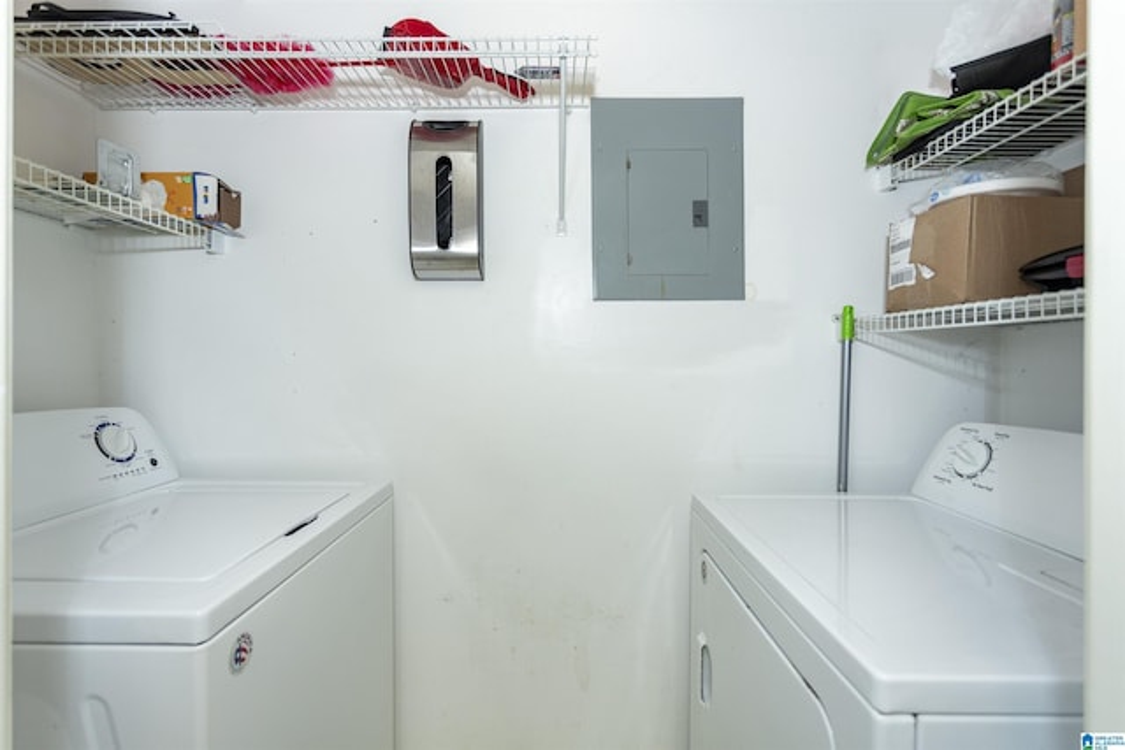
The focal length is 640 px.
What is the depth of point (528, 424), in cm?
155.9
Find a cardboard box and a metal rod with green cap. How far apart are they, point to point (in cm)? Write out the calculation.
Cardboard box: pixel (976, 248), depth ≈ 120.5 cm
Metal rod with green cap: pixel (844, 392), depth ≈ 152.4 cm
Difference in the image plane ≈ 29.8 cm
Depth difference = 152.4 - 120.5 = 31.9 cm
Straight-line distance = sqrt(difference in the image plane^2 + depth difference^2) = sqrt(29.8^2 + 31.9^2) = 43.7 cm
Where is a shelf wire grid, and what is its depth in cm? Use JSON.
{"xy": [304, 69], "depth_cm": 143.8}
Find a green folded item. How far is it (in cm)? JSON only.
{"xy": [925, 120], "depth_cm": 130.6}
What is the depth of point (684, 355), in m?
1.547
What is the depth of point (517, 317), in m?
1.545
